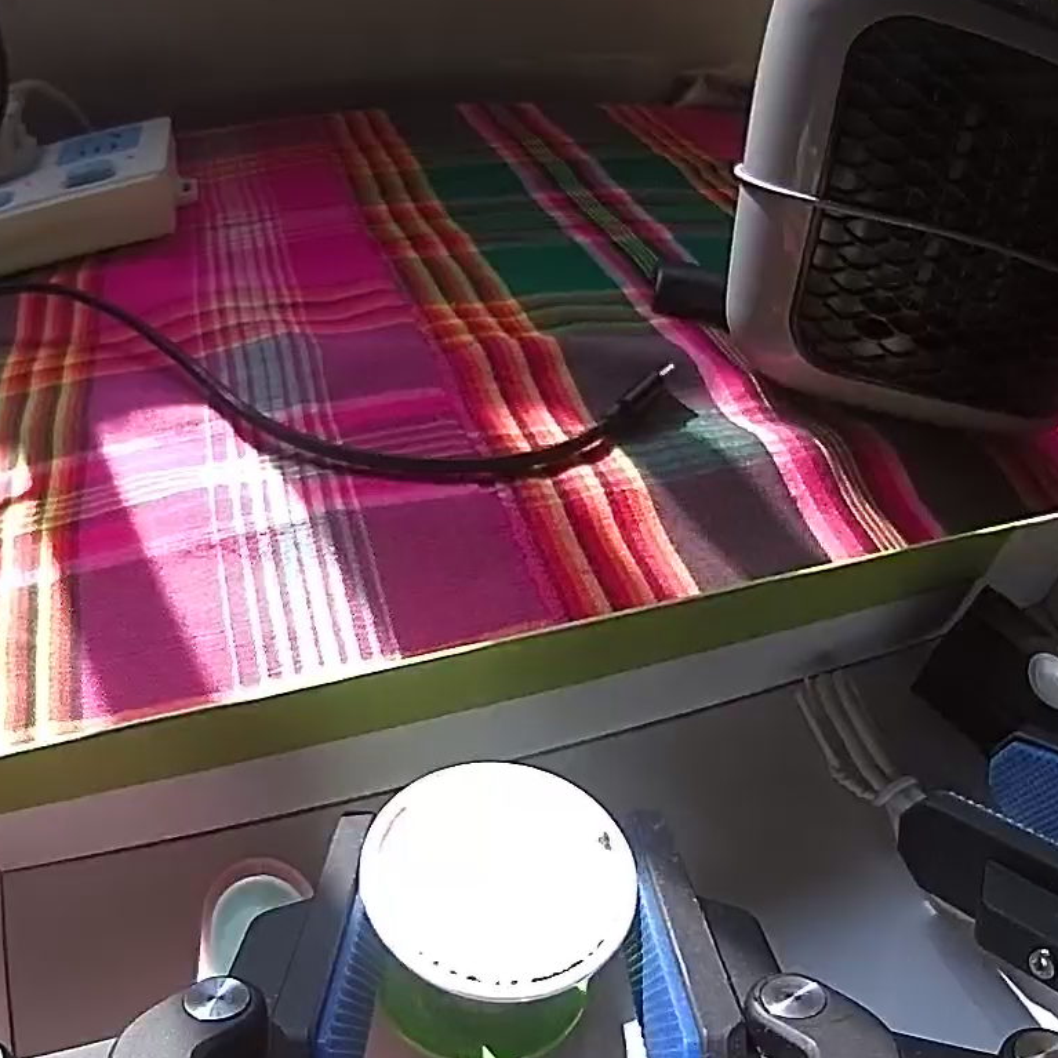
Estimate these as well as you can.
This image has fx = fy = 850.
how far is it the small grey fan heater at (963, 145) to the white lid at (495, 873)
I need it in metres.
0.187 m

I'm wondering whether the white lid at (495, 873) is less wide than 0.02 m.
No

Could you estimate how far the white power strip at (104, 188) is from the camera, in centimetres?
25.0 cm

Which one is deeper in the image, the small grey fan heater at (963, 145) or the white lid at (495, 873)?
The small grey fan heater

